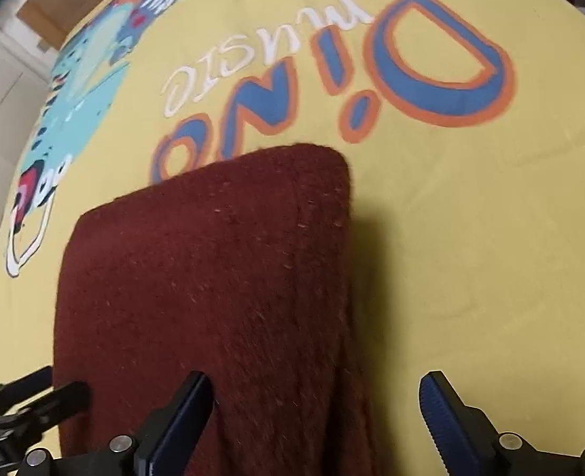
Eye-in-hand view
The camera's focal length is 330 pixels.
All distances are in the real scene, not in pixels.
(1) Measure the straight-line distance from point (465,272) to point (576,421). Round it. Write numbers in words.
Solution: eleven centimetres
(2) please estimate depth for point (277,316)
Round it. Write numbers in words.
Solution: thirteen centimetres
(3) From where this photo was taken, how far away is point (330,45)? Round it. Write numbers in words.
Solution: twenty-nine centimetres
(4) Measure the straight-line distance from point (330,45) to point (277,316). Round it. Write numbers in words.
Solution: twenty-eight centimetres
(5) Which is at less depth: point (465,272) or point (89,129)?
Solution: point (465,272)
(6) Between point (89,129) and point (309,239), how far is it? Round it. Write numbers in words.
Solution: fifty-six centimetres
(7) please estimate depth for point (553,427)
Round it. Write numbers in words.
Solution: eleven centimetres
